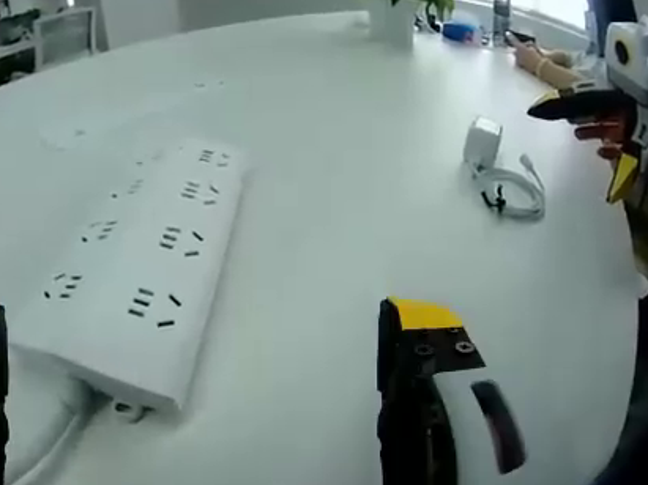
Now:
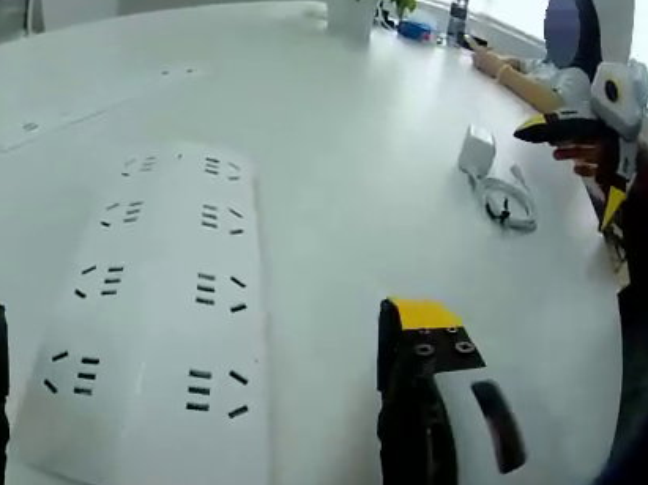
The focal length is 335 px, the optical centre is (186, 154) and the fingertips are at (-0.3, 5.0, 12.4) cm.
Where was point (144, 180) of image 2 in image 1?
[150, 166]
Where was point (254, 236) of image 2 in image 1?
[229, 212]
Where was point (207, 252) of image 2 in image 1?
[179, 215]
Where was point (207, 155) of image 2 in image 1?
[205, 147]
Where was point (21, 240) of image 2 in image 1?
[55, 213]
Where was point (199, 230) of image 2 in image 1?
[178, 200]
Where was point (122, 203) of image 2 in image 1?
[128, 182]
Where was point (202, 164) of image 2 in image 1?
[199, 154]
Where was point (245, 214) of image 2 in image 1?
[222, 191]
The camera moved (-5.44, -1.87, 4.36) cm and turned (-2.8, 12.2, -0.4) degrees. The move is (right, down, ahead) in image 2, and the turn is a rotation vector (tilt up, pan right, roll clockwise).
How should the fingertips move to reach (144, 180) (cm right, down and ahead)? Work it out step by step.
Match in image 1: (150, 166)
Lens distortion: small
Without the rotation = (150, 166) rotated by (2.8, -12.2, 0.4) degrees = (75, 149)
Parallax in x = 75 − 144 = -69 px
Pixels from centre = 75 − 186 = -111 px
Depth = (focal length × move right − pixels from centre × move ahead) / parallax = (335 × (-5.44) − (-111) × 4.36) / (-69) = (-1822.4 − (-483.96)) / (-69) = -1338.44 / (-69) = 19.4 cm
Right of the camera = (x − centre x) × depth / focal length = (144 − 186) × 19.4 / 335 = -2.4 cm
Down from the camera = (y − centre y) × depth / focal length = (180 − 154) × 19.4 / 335 = 1.5 cm
From the fingertips = (right, down, depth) − fingertips = (-2.4, 1.5, 19.4) − (-0.3, 5.0, 12.4) = (-2.1, -3.5, 7.0) cm
Between the fingers? no
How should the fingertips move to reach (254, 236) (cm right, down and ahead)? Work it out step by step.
Match in image 1: (229, 212)
Lens distortion: small
Without the rotation = (229, 212) rotated by (2.8, -12.2, 0.4) degrees = (157, 195)
Parallax in x = 157 − 254 = -97 px
Pixels from centre = 157 − 186 = -29 px
Depth = (focal length × move right − pixels from centre × move ahead) / parallax = (335 × (-5.44) − (-29) × 4.36) / (-97) = (-1822.4 − (-126.44)) / (-97) = -1695.96 / (-97) = 17.5 cm
Right of the camera ≈ 3.7 cm
Down from the camera ≈ 4.4 cm
From the fingertips = (right, down, depth) − fingertips = (3.7, 4.4, 17.5) − (-0.3, 5.0, 12.4) = (4.0, -0.6, 5.1) cm
Between the fingers? no
